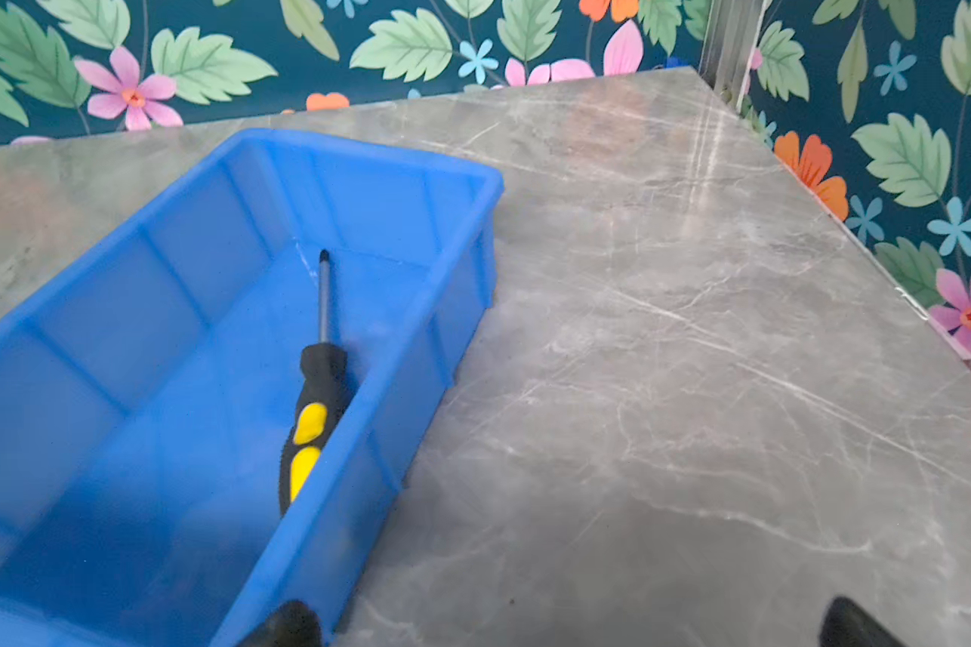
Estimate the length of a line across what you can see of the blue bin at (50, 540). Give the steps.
True size ≈ 14.9 cm
Edge pixels: (57, 275), (333, 624)
Size in pixels = √((333 − 57)² + (624 − 275)²) = 445 px
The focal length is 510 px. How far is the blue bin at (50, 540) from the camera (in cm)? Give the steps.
Depth = focal length × true size ÷ size in pixels = 510 × 14.9 ÷ 445 = 17.1 cm
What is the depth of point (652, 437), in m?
0.211
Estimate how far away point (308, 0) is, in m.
0.357
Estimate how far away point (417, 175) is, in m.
0.229
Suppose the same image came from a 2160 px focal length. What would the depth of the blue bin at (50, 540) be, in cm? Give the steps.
Depth = focal length × true size ÷ size in pixels = 2160 × 14.9 ÷ 445 = 72.3 cm
